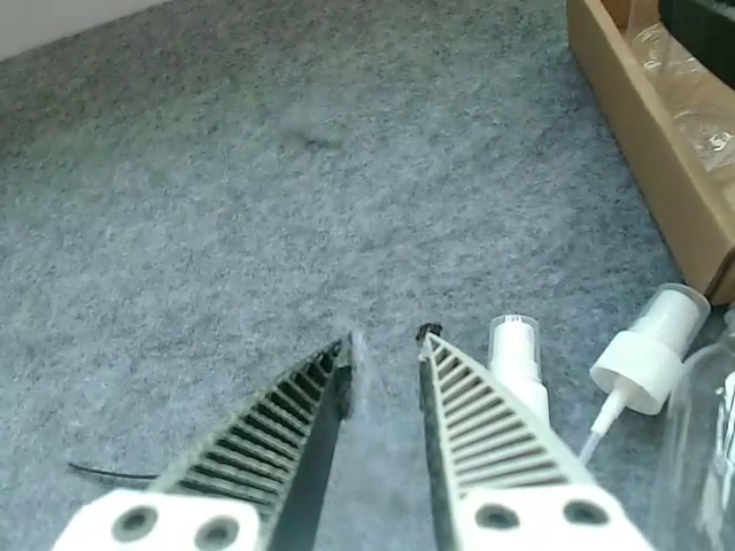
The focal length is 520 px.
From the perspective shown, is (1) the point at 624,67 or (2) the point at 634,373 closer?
(2) the point at 634,373

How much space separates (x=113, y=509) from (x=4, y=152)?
386 mm

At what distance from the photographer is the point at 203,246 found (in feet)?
0.881

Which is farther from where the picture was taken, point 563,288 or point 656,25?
point 656,25

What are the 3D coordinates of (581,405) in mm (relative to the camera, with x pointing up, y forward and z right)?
(-45, 180, 74)

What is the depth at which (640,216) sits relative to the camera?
206 millimetres

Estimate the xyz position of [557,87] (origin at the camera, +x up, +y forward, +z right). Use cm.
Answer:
(8.9, 24.8, 9.1)

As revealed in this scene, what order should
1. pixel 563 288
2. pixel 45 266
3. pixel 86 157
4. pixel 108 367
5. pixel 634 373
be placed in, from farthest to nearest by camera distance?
pixel 86 157 → pixel 45 266 → pixel 108 367 → pixel 563 288 → pixel 634 373

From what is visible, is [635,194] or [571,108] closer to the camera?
[635,194]

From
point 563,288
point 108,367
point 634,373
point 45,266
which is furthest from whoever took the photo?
point 45,266

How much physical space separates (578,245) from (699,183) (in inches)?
2.11

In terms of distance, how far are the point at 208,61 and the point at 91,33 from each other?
0.455ft

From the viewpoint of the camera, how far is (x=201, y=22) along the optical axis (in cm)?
36.8

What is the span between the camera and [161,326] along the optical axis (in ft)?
0.825

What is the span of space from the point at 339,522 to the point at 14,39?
0.462 m

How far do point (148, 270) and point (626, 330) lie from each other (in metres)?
0.225

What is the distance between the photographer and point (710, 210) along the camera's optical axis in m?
0.155

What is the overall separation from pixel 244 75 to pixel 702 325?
281 millimetres

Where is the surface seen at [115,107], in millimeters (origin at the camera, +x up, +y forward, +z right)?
(114, 351, -170)

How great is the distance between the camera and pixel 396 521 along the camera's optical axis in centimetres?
18.0

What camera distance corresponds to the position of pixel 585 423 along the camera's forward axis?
17.7 cm

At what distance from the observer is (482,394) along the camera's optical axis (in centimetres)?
10.6

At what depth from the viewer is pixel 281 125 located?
293 mm
